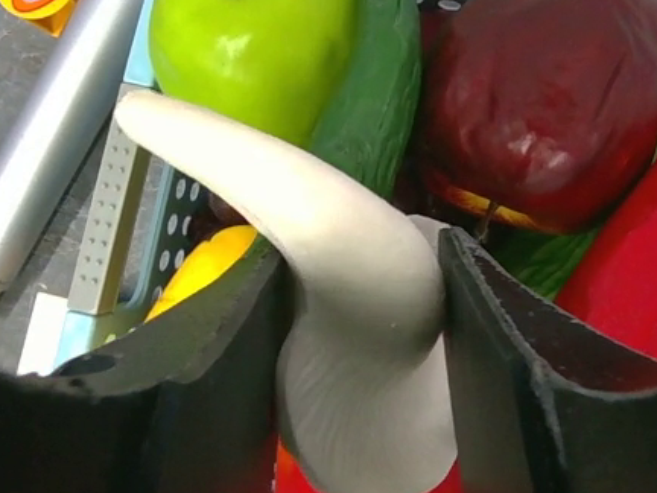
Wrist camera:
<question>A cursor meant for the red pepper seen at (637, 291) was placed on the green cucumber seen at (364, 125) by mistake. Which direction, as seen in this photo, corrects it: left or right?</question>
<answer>right</answer>
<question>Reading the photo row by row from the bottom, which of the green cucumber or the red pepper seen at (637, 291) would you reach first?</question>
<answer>the red pepper</answer>
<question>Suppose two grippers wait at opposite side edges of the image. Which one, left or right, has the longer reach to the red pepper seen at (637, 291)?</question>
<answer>left</answer>
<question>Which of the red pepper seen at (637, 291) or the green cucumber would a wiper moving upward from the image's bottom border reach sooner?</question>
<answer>the red pepper</answer>
